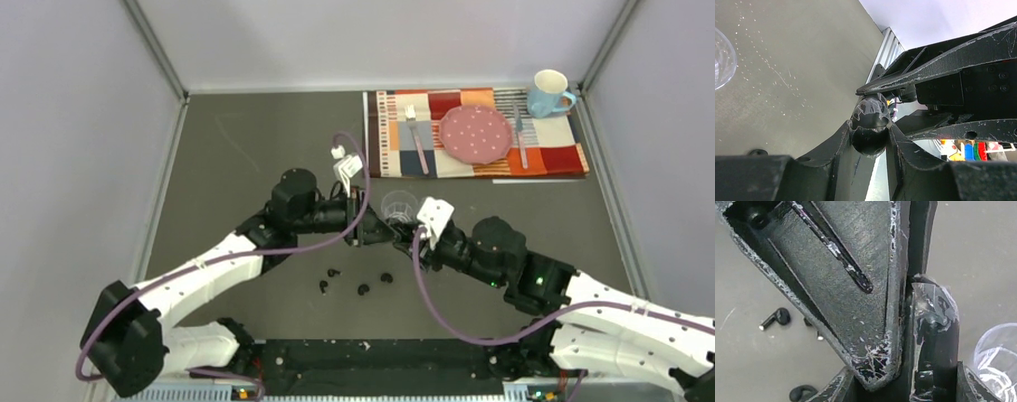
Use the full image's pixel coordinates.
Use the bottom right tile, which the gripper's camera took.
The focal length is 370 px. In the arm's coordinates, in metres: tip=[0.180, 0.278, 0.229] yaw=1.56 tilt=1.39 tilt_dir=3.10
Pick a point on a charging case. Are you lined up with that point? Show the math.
Charging case: at (932, 342)
Spot straight below the gripper: (909, 376)
Gap right in the image ≈ 0.004 m
Gap up in the image ≈ 0.004 m
Image right, in the arm's axes = (cos(yaw), sin(yaw)) = (cos(1.56), sin(1.56)) = (0.011, 1.000)
Image up, in the arm's axes = (-sin(yaw), cos(yaw)) = (-1.000, 0.011)
Move = gap right * image right + gap up * image up = 0.004 * (0.011, 1.000) + 0.004 * (-1.000, 0.011) = (-0.004, 0.004) m
Goal = tip + move = (0.180, 0.278) + (-0.004, 0.004) = (0.176, 0.282) m
Distance to move = sqrt((-0.004)^2 + 0.004^2) = 0.006 m
Lined up (within 0.02 m)? 0.006 < 0.02, so yes
